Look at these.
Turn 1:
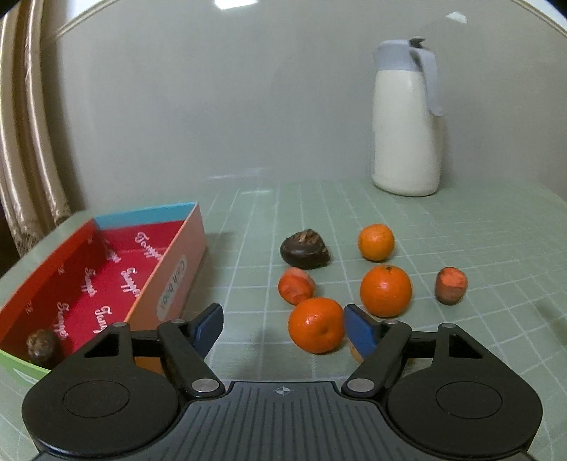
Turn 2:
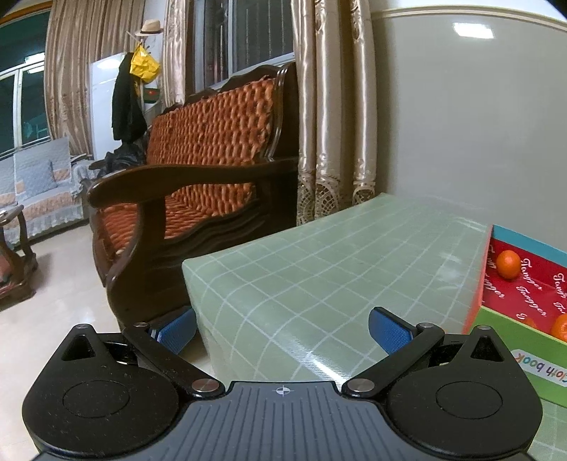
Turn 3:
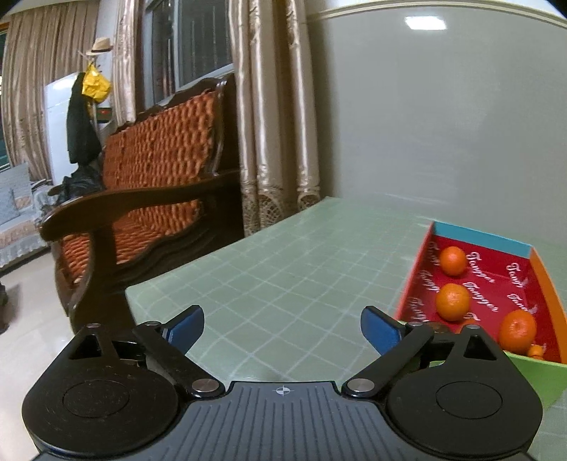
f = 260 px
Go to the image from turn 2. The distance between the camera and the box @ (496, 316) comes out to 13cm.
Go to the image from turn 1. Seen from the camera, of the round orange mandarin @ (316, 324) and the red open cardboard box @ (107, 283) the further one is the red open cardboard box.
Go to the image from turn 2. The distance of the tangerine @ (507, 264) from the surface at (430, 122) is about 44cm.
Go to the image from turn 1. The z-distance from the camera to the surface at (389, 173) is 40cm.
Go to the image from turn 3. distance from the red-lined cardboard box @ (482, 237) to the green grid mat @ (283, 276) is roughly 28cm
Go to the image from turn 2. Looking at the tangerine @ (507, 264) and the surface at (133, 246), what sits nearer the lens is the tangerine @ (507, 264).
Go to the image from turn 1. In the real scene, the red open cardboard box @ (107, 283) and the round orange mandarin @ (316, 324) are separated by 24cm, point to point.
